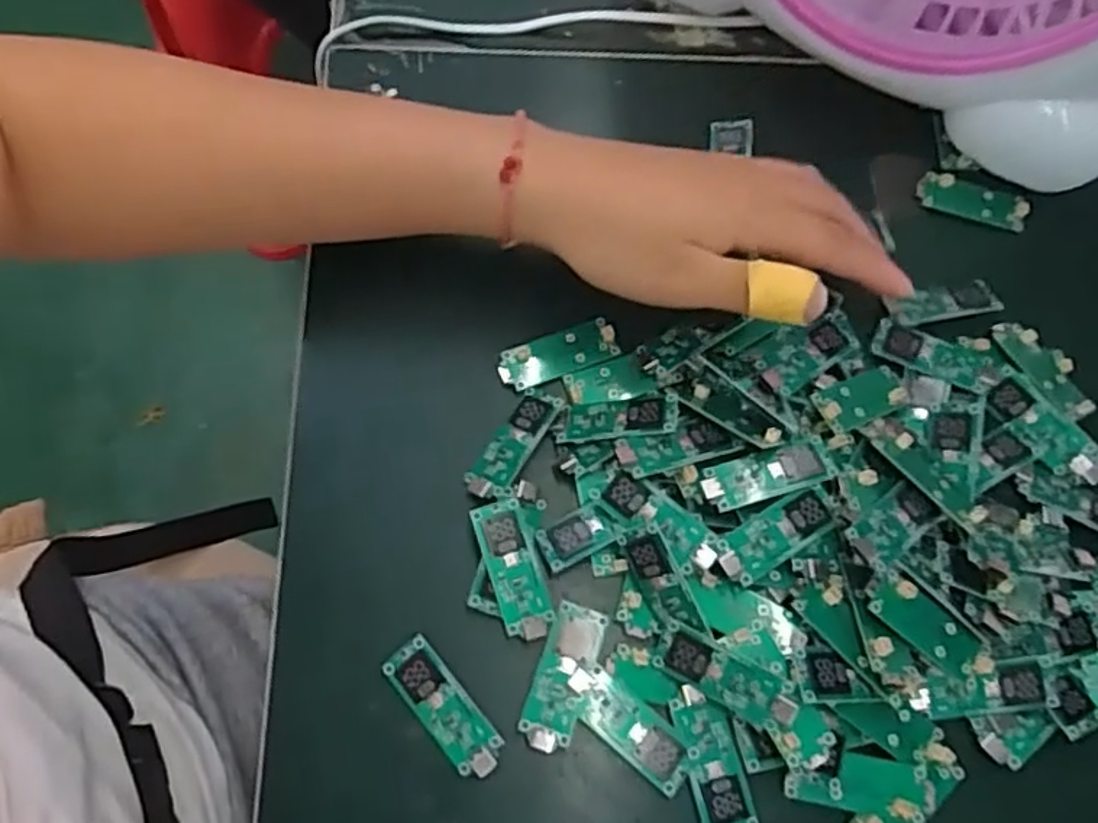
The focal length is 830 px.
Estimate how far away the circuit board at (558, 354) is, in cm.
34.7
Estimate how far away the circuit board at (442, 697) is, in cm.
29.2
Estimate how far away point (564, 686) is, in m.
0.29
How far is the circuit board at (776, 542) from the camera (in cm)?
30.4
